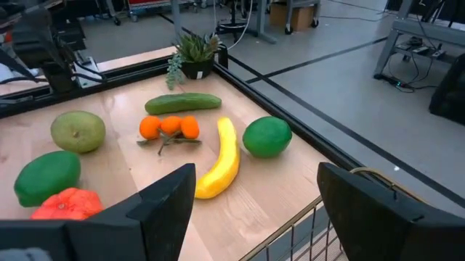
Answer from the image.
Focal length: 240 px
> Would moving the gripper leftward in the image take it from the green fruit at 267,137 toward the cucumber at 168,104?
Yes
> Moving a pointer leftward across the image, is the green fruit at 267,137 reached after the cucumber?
No
